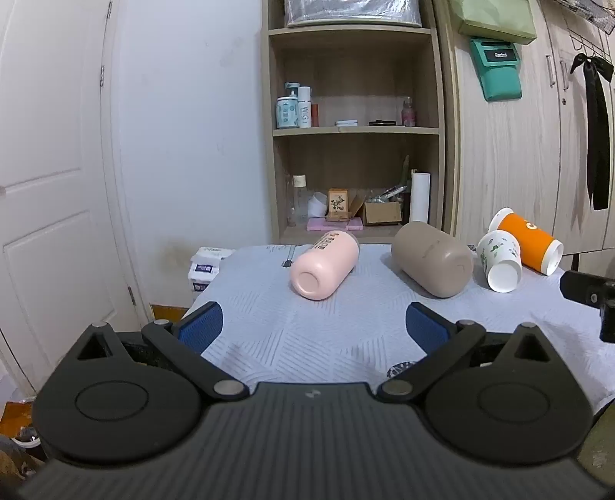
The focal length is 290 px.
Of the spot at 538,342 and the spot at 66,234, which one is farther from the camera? The spot at 66,234.
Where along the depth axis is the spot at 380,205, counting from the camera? 88.9 centimetres.
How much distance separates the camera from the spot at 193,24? 90.8 centimetres.
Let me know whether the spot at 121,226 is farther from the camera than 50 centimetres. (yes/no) Yes.
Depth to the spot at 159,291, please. 135.3 centimetres.
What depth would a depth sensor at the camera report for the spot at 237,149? 109.1 centimetres.
